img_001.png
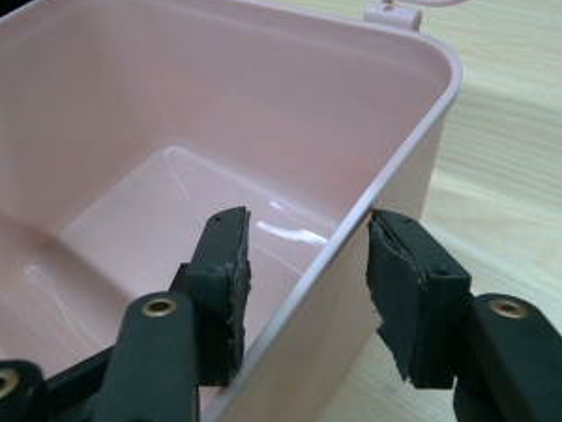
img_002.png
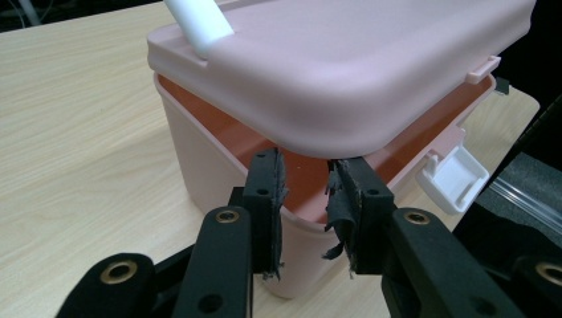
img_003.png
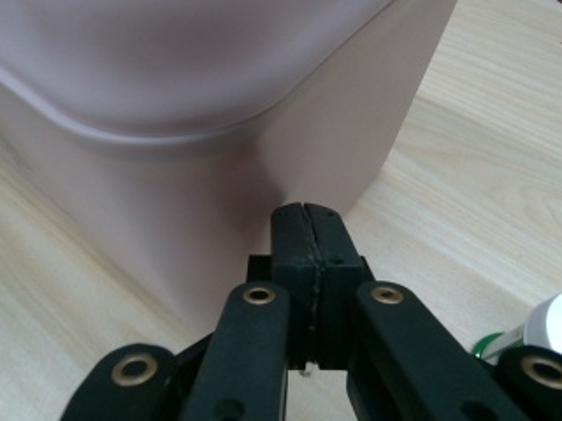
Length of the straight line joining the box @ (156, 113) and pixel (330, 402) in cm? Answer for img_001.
21.9
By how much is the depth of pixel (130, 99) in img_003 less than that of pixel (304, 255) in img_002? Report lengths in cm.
8.2
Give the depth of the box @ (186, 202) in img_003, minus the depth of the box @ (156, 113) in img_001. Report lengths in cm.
-21.2
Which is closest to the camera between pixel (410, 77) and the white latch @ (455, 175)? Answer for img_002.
pixel (410, 77)
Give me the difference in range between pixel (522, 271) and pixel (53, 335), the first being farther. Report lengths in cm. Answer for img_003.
3.2
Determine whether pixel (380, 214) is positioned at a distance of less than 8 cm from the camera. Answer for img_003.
no
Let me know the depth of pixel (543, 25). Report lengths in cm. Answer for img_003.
32.4
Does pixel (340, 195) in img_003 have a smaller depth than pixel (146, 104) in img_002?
yes
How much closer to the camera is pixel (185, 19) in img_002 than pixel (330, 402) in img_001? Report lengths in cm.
6.8
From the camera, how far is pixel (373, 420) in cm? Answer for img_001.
18.3
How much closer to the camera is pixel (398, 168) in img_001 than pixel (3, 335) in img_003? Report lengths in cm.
5.4
